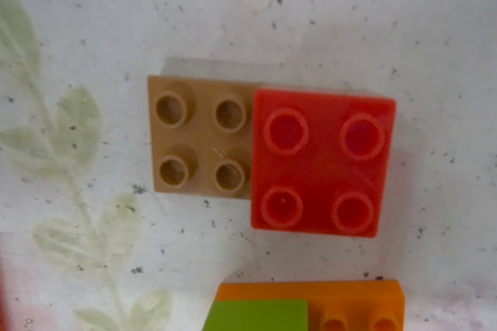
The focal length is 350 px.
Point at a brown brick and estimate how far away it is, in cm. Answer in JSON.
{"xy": [201, 133], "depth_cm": 9.7}
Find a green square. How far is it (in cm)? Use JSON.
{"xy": [254, 324], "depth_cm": 10.2}
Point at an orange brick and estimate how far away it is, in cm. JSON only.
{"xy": [359, 309], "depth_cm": 11.3}
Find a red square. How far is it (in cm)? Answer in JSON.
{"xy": [321, 163], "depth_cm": 7.7}
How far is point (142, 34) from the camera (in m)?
0.10
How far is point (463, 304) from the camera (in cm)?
12.4
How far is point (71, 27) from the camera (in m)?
0.10
